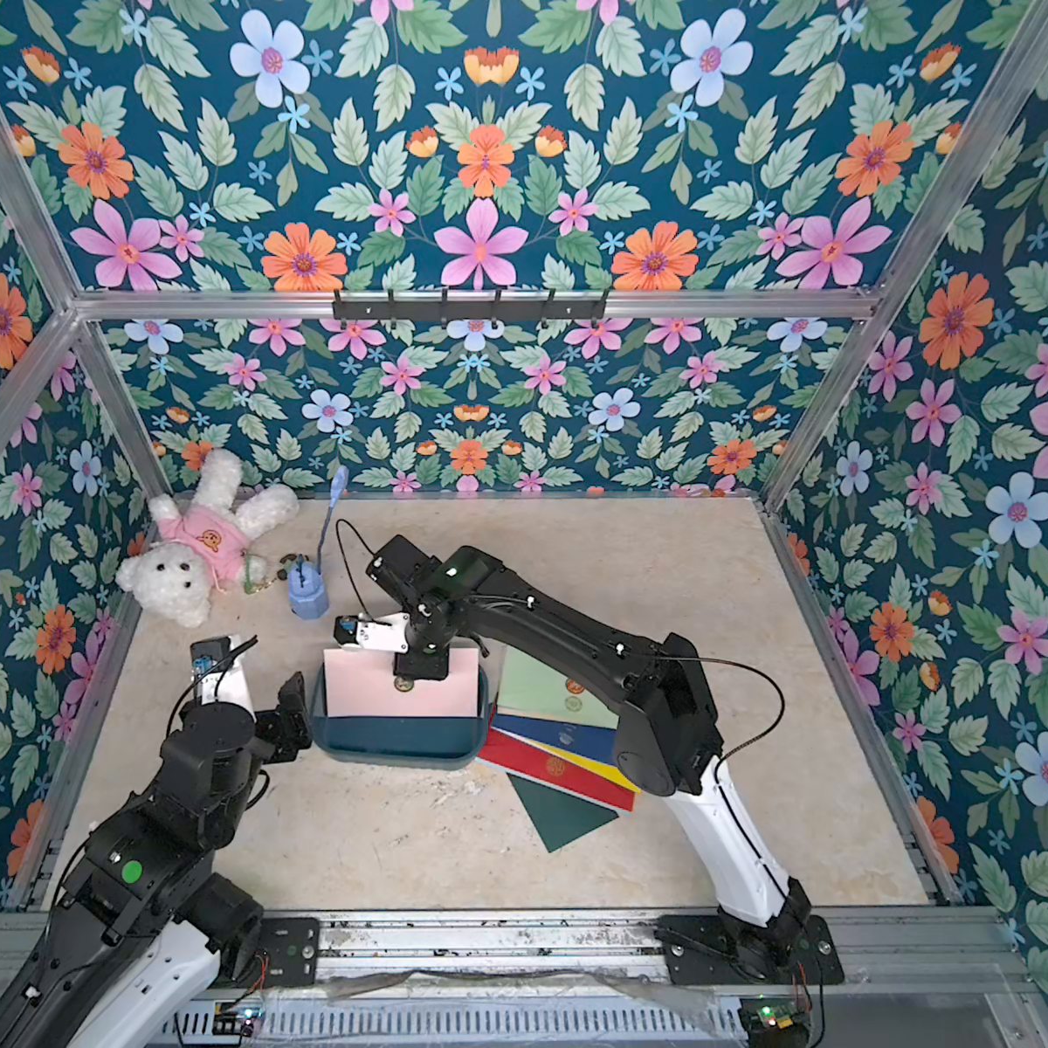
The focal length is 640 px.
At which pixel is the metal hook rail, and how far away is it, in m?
(496, 309), 0.932 m
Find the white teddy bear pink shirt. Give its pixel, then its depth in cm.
(202, 549), 104.2 cm
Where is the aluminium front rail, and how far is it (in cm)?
(376, 970), 74.5 cm
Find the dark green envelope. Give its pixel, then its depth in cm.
(557, 817), 85.6 cm
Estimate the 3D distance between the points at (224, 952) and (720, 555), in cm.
96.3
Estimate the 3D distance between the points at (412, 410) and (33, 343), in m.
0.566
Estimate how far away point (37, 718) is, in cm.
90.5
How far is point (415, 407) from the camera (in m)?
1.114
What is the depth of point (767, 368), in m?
1.055
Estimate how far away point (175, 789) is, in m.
0.509
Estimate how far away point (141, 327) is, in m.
0.989
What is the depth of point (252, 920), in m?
0.673
